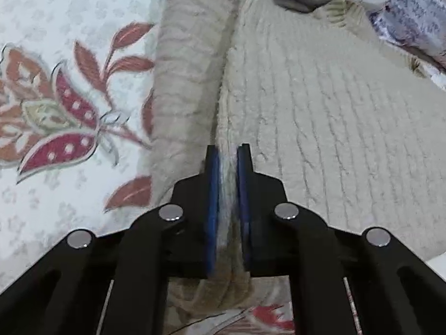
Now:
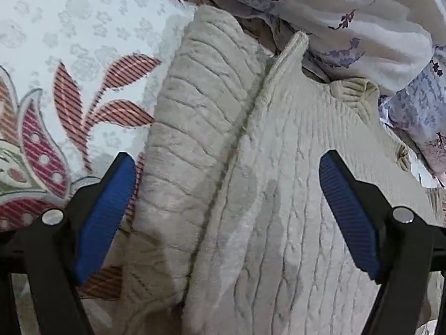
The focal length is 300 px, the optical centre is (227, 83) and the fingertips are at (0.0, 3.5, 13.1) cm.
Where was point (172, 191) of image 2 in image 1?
[175, 102]
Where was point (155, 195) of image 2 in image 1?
[162, 109]
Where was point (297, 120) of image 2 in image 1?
[278, 39]
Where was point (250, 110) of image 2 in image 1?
[230, 36]
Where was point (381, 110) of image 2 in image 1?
[377, 28]
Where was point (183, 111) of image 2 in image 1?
[172, 46]
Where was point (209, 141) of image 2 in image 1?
[200, 62]
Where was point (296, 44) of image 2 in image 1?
out of view
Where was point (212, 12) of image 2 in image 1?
out of view
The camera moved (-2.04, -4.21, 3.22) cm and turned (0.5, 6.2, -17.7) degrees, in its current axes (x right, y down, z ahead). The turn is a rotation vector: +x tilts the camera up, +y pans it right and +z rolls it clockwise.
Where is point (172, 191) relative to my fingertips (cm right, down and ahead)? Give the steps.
Match in image 1: (175, 102)
Lens distortion: small
Without the rotation = (175, 102) rotated by (-0.5, -6.2, 17.7) degrees = (137, 83)
Disparity in y = 83 − 191 = -108 px
Pixels from centre = 83 − 83 = 0 px
Depth = (focal length × move down − pixels from centre × move ahead) ÷ disparity = (300 × (-4.21) − 0 × 3.22) ÷ (-108) = (-1263 − 0) ÷ (-108) = -1263 ÷ (-108) = 11.7 cm
Right of the camera ≈ -2.3 cm
Down from the camera ≈ 4.5 cm
Offset = (right, down, depth) − fingertips = (-2.3, 4.5, 11.7) − (0.0, 3.5, 13.1) = (-2.3, 1.0, -1.4) cm
Between the fingers? maybe
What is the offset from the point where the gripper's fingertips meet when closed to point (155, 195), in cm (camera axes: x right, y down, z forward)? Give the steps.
Match in image 1: (162, 109)
Lens distortion: too large to triangulate
Depth ≈ 11.1 cm
Right of the camera ≈ -2.9 cm
Down from the camera ≈ 4.4 cm
Offset = (right, down, depth) − fingertips = (-2.9, 4.4, 11.1) − (0.0, 3.5, 13.1) = (-2.9, 0.9, -2.0) cm
Between the fingers? maybe
